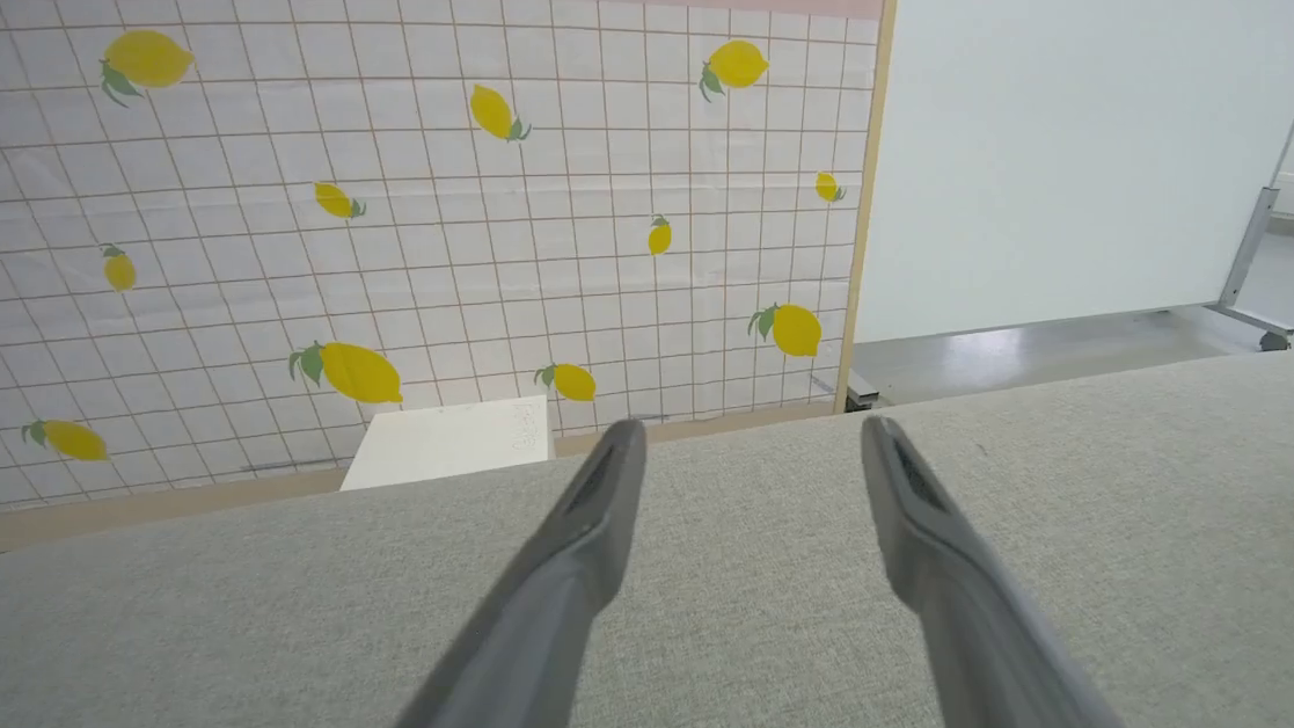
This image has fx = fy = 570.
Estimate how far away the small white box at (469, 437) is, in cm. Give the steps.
True size ≈ 23.2 cm
Opposite edges: (357, 452), (549, 428)
Size in the image = √((549 - 357)² + (452 - 428)²) = 193 px
Depth = focal length · true size / size in the image = 570 · 23.2 / 193 = 68.5 cm
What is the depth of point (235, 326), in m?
0.649
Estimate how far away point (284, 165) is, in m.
0.588
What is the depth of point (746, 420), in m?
0.922
